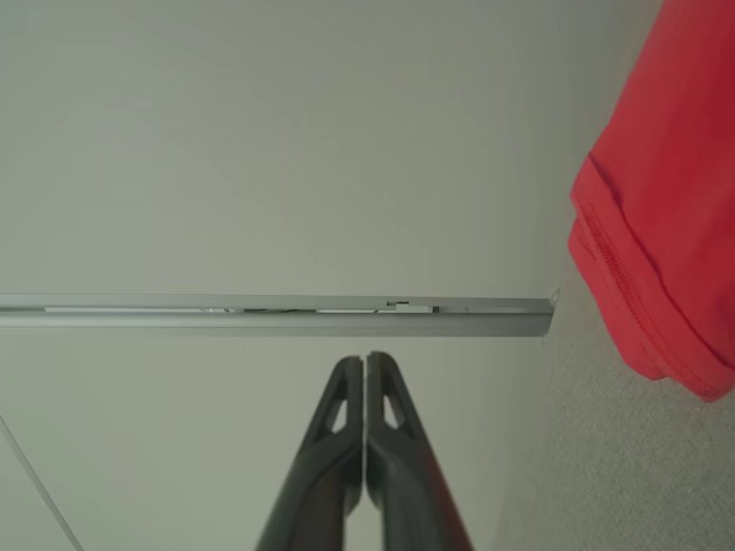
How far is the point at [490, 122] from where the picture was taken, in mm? 627 mm.
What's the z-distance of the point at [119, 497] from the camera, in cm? 100.9 cm.
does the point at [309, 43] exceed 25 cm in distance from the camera Yes.
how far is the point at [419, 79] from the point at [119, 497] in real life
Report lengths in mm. 1036 mm.
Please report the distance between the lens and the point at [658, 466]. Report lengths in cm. 23.8 cm.
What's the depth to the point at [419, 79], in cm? 60.2 cm.
